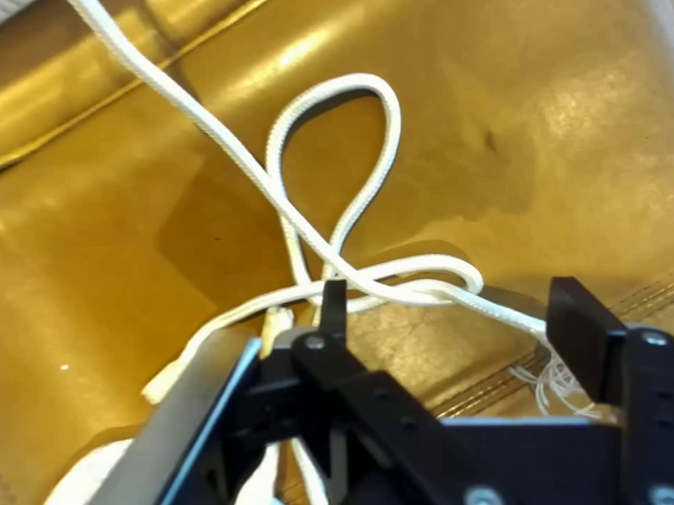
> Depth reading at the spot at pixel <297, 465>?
The spot at pixel <297, 465> sits about 251 mm away.
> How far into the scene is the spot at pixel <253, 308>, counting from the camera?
Somewhere near 247 mm.
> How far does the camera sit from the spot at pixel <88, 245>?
The camera is 255 mm from the spot at pixel <88, 245>.
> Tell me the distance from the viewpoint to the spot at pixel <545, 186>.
246 mm or so.
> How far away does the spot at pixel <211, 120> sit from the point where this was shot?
240 mm from the camera.
